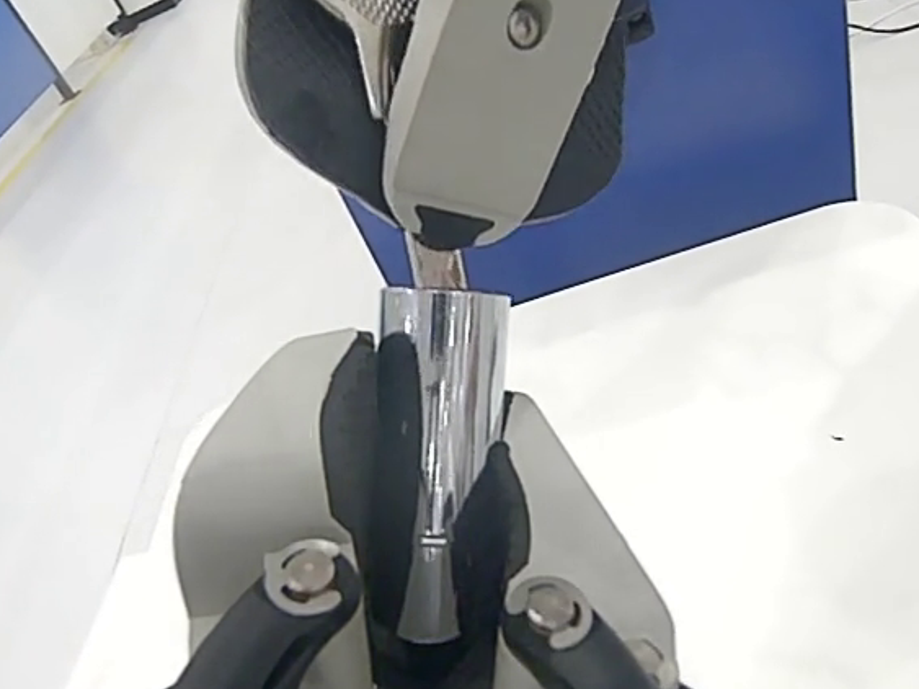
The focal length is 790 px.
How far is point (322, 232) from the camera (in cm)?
227.2
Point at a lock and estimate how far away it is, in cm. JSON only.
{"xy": [443, 454], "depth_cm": 10.9}
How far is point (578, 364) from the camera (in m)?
0.558
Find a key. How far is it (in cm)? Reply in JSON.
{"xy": [433, 265], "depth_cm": 11.7}
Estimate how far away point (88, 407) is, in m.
2.075
